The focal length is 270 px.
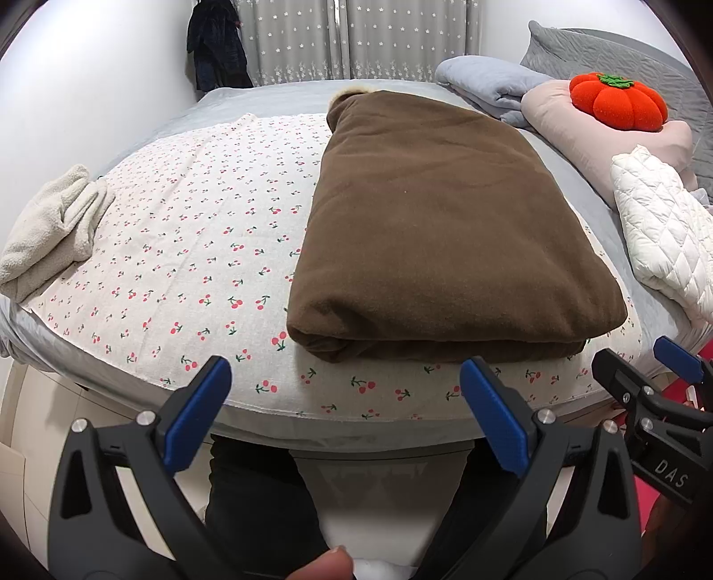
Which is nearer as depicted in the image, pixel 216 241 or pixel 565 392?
pixel 565 392

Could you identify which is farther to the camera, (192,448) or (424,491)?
(424,491)

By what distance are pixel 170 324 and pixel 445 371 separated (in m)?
0.252

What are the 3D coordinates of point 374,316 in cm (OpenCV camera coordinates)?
(1.6, 1.8, 15.1)

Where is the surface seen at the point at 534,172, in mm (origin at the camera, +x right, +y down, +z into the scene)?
(181, -108, 200)

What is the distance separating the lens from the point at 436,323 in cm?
14.6

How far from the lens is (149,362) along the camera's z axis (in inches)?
8.03

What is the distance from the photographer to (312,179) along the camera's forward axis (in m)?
0.382

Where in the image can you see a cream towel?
(48, 227)

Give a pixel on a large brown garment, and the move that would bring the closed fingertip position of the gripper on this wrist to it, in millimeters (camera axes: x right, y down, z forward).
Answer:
[440,232], offset (63, -70, 41)

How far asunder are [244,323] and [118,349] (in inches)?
6.06

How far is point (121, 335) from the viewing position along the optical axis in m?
0.217

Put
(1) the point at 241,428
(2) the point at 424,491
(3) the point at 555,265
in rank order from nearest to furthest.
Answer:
(3) the point at 555,265, (1) the point at 241,428, (2) the point at 424,491

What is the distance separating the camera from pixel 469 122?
0.257m

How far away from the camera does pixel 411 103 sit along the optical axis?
0.913 feet

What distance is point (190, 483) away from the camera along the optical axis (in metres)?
0.515

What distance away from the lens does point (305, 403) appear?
7.62 inches

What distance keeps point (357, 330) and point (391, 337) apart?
0.020 metres

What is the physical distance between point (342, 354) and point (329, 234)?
0.280 ft
